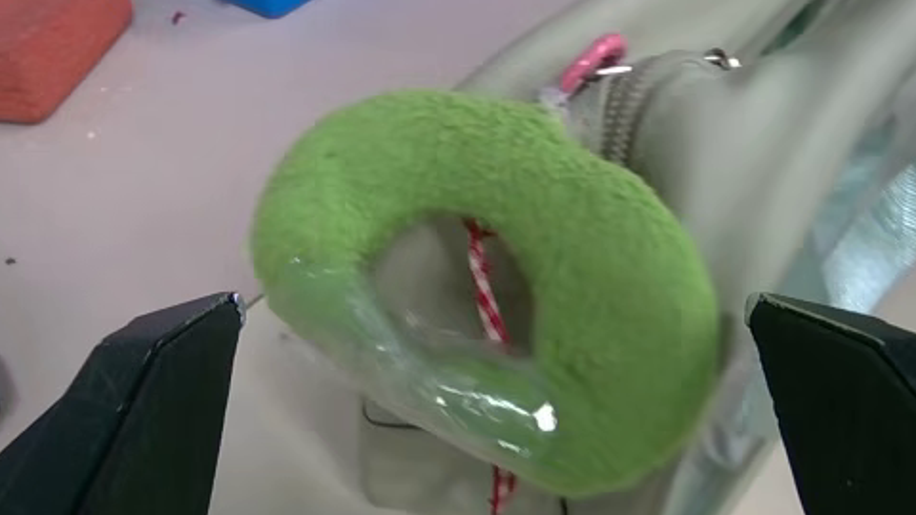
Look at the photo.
The green plush keychain at (x=586, y=412) measures 1.9 inches across.
Taking its longest dimension, the green plush keychain at (x=586, y=412) measures about 3.0 inches.
Relative to the camera, the green plush keychain at (x=586, y=412) sits at a depth of 4.5 inches.
